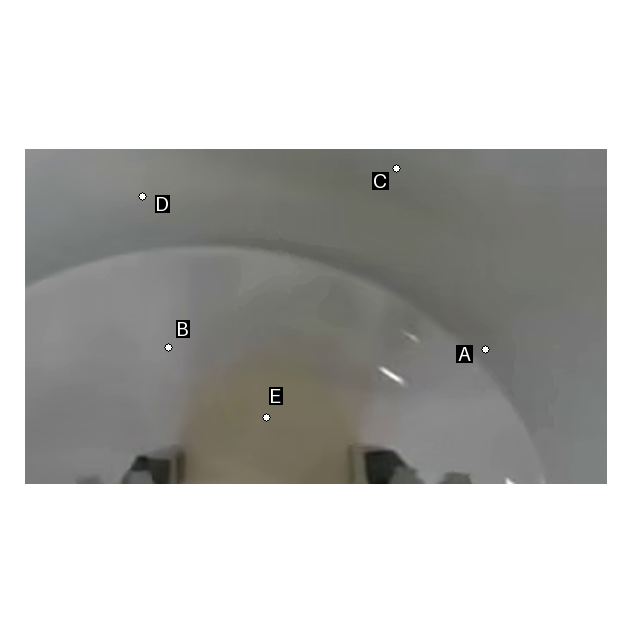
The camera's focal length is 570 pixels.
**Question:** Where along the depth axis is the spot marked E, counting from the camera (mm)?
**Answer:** Close to 227 millimeters.

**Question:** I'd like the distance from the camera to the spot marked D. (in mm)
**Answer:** Maybe 219 millimeters.

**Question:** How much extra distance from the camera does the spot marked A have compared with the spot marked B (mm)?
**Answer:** 60 millimeters, approximately.

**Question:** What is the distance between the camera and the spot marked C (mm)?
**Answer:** Close to 255 millimeters.

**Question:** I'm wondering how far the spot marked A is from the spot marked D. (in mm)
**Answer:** I get 166 millimeters.

